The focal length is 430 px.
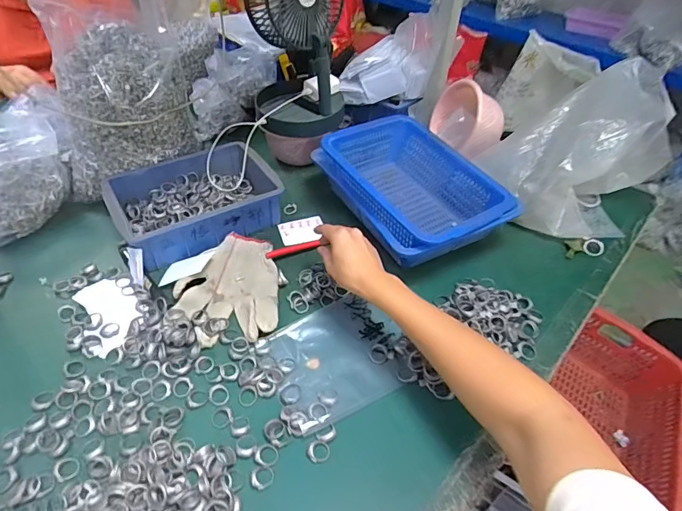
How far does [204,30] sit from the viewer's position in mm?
991

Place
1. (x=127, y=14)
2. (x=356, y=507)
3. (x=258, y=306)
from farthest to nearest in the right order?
(x=127, y=14) > (x=258, y=306) > (x=356, y=507)

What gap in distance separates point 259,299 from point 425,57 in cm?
59.4

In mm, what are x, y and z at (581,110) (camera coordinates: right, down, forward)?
(403, -243, 741)

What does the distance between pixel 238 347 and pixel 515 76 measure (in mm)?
2006

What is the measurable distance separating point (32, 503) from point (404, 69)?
0.87m

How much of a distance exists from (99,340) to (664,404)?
4.056 ft

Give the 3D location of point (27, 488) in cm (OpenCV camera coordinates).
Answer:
(-30.6, 22.8, 41.7)

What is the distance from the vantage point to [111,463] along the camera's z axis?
0.43 metres

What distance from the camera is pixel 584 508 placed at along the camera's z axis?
26.5cm

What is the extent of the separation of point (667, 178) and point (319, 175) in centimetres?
217.6

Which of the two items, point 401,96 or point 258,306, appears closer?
point 258,306

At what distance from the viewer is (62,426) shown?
0.46 meters

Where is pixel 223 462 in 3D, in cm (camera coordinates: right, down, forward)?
(-12.0, 20.9, 43.7)

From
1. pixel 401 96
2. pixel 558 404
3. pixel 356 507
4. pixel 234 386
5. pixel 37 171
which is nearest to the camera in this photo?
pixel 558 404

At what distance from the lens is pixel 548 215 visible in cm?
71.2

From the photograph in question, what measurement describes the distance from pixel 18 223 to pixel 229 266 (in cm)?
35.2

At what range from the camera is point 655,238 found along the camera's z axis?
82.00 inches

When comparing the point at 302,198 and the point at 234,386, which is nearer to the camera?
the point at 234,386

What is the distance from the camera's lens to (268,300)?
1.895 ft

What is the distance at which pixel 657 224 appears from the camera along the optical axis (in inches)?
82.61

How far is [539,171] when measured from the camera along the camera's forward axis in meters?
0.72

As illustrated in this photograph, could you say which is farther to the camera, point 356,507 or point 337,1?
point 337,1
